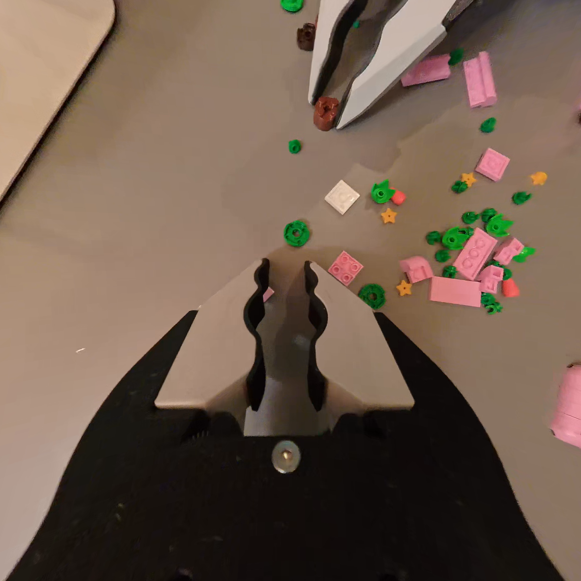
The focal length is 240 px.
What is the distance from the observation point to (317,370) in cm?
7.4

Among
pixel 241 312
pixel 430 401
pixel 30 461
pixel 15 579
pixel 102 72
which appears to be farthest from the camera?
pixel 102 72

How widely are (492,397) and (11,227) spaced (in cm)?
31.8

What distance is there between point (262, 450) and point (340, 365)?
0.110 ft

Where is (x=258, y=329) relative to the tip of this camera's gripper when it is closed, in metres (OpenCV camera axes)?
(-0.020, 0.038, -0.001)

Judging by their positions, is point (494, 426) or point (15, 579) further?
point (494, 426)

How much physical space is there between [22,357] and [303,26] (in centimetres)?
27.5

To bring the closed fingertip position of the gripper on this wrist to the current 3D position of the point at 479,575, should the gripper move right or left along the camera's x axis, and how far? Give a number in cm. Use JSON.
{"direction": "right", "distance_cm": 2.9}

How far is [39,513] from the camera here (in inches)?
5.45

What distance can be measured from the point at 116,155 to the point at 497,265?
255mm

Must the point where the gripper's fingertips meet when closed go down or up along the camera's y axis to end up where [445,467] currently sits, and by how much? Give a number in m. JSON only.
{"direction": "down", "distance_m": 0.052}

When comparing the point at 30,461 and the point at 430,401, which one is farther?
the point at 30,461

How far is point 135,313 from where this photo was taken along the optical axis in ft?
0.491

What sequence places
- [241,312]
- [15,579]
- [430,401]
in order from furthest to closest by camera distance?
[241,312], [430,401], [15,579]

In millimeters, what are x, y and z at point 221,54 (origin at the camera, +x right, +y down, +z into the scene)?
(-47, -160, 166)

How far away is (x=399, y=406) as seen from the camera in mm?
64

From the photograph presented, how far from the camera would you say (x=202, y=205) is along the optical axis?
157mm

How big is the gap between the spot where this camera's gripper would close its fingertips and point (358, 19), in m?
0.177

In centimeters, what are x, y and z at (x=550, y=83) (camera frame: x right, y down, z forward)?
(18.3, -14.6, 17.1)

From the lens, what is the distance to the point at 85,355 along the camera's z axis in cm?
14.7

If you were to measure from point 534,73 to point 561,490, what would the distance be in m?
0.276

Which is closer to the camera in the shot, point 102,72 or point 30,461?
point 30,461

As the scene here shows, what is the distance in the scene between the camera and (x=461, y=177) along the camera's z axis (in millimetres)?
162

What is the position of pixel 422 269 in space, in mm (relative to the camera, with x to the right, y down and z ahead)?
(81, -13, 150)

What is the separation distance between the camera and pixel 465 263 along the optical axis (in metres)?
0.157

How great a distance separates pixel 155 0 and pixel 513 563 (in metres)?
0.302

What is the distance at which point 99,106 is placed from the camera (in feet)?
0.524
